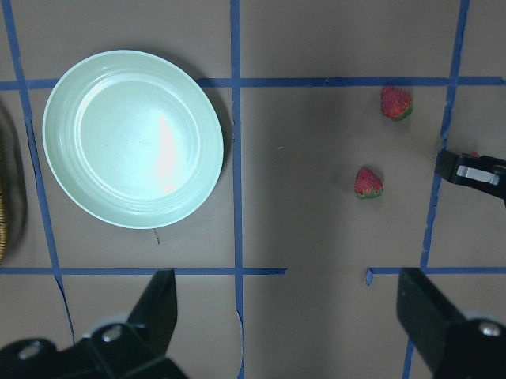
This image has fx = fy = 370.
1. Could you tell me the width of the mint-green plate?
Best guess: 19.7 centimeters.
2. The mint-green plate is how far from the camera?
The mint-green plate sits about 42.1 centimeters away.
